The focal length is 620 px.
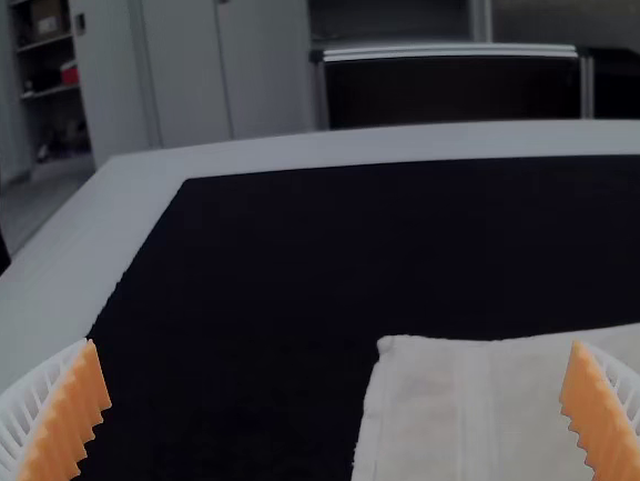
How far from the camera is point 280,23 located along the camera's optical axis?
129.39 inches

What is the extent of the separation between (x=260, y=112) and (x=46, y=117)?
170.1 centimetres

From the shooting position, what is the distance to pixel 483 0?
299.6 centimetres

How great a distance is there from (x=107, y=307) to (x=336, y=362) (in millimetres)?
253

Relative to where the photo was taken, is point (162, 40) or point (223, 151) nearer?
point (223, 151)

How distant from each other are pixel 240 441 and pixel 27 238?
2844 millimetres

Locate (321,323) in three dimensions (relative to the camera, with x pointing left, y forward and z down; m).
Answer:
(-0.001, 0.510, 0.070)

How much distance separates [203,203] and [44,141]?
3.723 metres

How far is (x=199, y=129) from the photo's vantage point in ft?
11.904

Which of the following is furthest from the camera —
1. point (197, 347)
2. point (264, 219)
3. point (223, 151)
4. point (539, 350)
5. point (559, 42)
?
point (559, 42)

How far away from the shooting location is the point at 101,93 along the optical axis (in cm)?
322.1

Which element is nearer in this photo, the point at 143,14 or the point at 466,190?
the point at 466,190

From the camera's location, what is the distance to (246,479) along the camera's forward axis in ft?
1.161

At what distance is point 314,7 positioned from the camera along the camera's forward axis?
3.713 meters

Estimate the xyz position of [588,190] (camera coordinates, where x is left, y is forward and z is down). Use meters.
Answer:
(-0.347, 0.724, -0.067)

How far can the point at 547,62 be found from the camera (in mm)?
1520

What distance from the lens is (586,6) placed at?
3604 millimetres

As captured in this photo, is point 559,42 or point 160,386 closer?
point 160,386

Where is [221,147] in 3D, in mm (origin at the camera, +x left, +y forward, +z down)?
(180, 1090, -170)

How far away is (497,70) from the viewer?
154.7 cm

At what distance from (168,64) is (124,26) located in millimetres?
386

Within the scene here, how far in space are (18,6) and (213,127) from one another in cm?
174.5

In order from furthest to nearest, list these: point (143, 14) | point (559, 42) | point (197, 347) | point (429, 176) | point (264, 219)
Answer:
point (559, 42) > point (143, 14) > point (429, 176) > point (264, 219) > point (197, 347)
